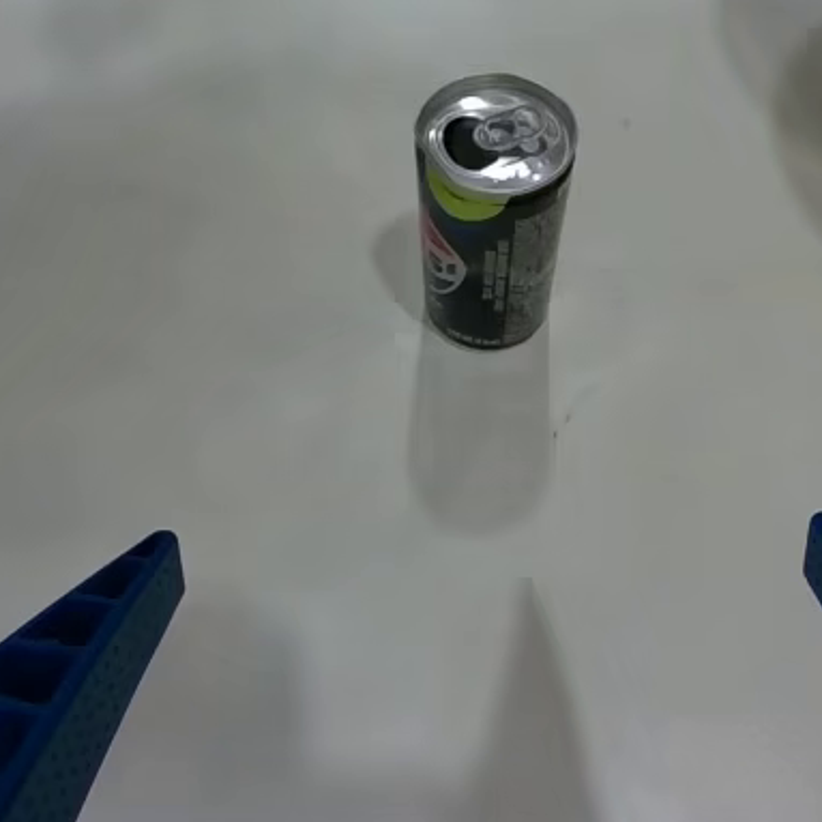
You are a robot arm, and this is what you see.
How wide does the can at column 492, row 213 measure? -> 4.8 cm
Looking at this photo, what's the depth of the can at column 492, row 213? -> 26.3 cm
